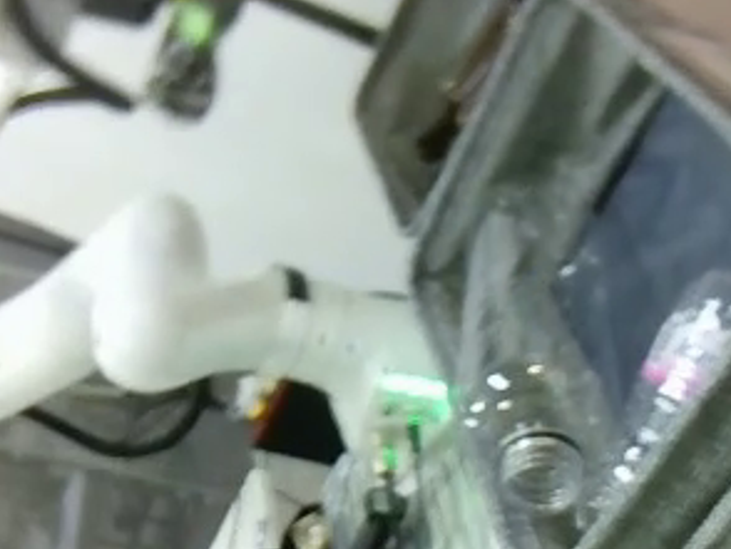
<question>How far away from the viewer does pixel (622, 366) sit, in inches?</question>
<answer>19.9</answer>
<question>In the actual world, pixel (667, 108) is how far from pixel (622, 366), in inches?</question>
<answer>6.4</answer>
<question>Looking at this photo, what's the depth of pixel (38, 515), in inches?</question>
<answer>130.5</answer>
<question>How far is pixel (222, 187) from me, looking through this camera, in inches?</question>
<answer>67.4</answer>
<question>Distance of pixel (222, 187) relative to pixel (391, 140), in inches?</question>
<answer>35.5</answer>
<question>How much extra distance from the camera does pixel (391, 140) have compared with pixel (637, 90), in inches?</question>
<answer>12.4</answer>
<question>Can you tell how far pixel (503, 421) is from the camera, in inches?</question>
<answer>17.1</answer>
